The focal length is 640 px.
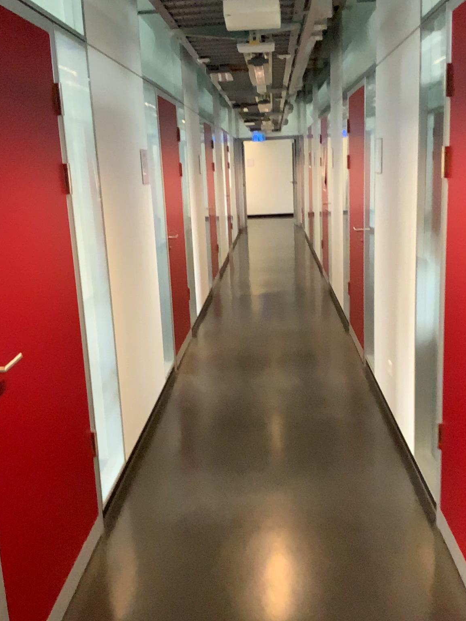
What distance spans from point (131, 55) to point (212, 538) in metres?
2.71

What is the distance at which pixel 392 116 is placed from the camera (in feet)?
11.0

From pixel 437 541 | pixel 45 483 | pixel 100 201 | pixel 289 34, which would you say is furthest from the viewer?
pixel 289 34

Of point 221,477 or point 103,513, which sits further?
point 221,477

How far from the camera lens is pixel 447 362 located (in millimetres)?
2585

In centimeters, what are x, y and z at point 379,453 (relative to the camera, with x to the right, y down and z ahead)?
(81, 79, 356)

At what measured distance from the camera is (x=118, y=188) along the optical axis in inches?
136

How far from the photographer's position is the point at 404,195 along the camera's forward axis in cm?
328

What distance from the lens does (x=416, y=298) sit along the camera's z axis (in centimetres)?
311

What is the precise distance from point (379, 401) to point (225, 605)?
2.22 m

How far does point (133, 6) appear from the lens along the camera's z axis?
150 inches

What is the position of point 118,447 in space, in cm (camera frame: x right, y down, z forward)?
(-59, 71, 337)

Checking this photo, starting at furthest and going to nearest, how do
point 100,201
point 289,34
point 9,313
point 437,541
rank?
point 289,34, point 100,201, point 437,541, point 9,313

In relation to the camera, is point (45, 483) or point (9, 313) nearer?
point (9, 313)

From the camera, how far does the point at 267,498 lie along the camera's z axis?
3144 millimetres

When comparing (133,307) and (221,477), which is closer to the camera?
(221,477)

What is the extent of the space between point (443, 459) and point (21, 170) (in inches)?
78.0

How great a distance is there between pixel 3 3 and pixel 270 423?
2.79 meters

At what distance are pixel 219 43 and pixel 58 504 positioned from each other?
283 cm

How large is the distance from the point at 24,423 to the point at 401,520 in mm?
1744

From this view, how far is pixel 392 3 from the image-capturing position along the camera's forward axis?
3063mm

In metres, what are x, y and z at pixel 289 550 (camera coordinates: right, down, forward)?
(0.24, 1.01, 2.71)

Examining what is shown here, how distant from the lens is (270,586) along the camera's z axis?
2.49m
